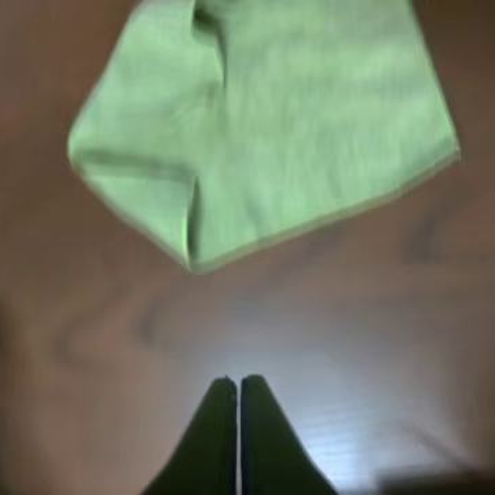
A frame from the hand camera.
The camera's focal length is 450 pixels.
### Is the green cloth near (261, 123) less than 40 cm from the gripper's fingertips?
Yes.

